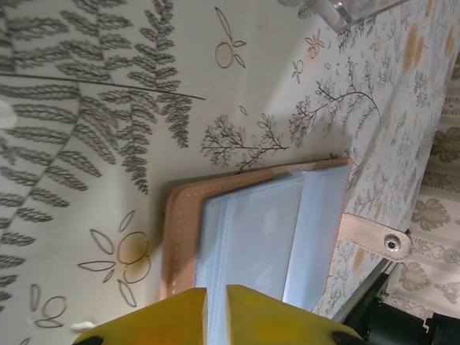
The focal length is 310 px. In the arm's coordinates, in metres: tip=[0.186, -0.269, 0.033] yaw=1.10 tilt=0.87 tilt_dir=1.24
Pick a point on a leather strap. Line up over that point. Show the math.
Leather strap: pixel (366, 233)
Spot straight below the gripper: (189, 285)
Gap right in the picture ≈ 0.156 m
Gap up in the picture ≈ -0.040 m, ignoring height (the point only appears above the landing spot because of the viewpoint)
Picture right, in the arm's axes = (cos(yaw), sin(yaw)) = (cos(1.10), sin(1.10)) = (0.454, 0.891)
Picture up, in the arm's axes = (-sin(yaw), cos(yaw)) = (-0.891, 0.454)
Move = gap right × picture right + gap up × picture up = 0.156 × (0.454, 0.891) + (-0.040) × (-0.891, 0.454) = (0.106, 0.121) m
Target = tip + move = (0.186, -0.269) + (0.106, 0.121) = (0.292, -0.148) m
Length of the move = √(0.106² + 0.121²) = 0.161 m
Lined up before the move (within 0.02 m)? 0.161 ≥ 0.02, so no
